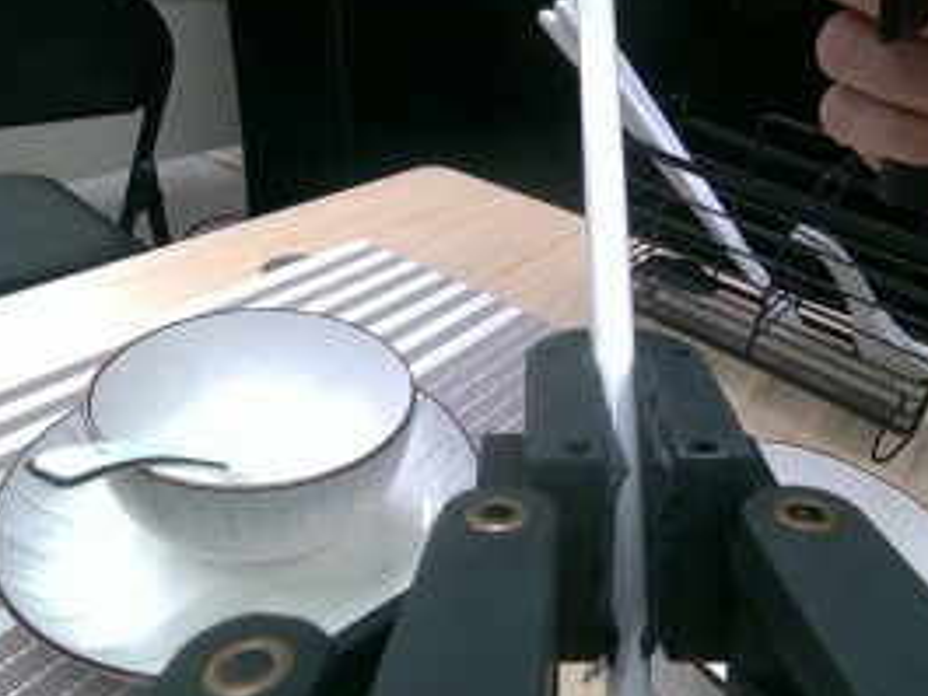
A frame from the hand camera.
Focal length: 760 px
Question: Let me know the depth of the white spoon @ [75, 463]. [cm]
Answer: 21.3cm

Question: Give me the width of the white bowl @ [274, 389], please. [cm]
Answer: 10.3cm

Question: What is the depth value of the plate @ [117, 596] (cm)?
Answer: 27.8cm

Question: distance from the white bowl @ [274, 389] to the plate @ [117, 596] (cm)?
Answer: 9.8cm

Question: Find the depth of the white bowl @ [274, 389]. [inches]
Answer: 13.0in

